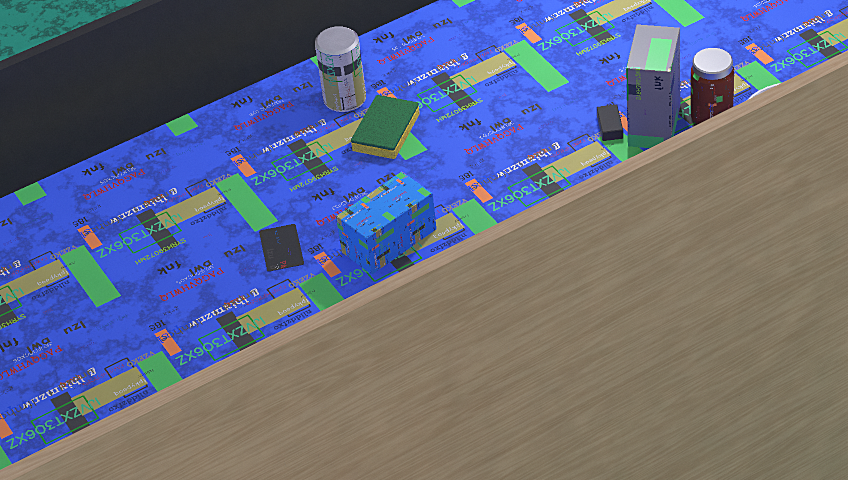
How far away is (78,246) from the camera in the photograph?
320.7 cm

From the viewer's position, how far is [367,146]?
3283mm

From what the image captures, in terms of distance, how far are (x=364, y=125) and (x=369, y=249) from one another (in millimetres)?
291

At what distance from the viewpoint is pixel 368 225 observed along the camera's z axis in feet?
10.112

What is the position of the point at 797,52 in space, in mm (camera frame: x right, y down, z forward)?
(572, -287, 3379)

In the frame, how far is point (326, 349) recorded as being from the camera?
2482 millimetres

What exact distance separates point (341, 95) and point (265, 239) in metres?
0.286

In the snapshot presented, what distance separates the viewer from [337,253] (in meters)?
3.152

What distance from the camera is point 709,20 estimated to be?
3450 mm

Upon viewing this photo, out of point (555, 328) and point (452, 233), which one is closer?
point (555, 328)

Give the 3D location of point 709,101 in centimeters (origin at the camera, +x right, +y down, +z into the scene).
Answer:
(41.8, -20.3, 322.9)

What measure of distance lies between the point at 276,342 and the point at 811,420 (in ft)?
3.330

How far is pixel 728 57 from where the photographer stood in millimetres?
3214

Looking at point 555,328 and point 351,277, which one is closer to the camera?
point 555,328

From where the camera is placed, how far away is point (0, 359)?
3060 mm

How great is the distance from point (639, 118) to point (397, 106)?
0.373m

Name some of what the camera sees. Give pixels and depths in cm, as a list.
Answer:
- can [340, 69]: 330.1 cm
- card [281, 247]: 316.9 cm

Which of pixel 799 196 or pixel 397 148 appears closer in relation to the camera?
pixel 799 196
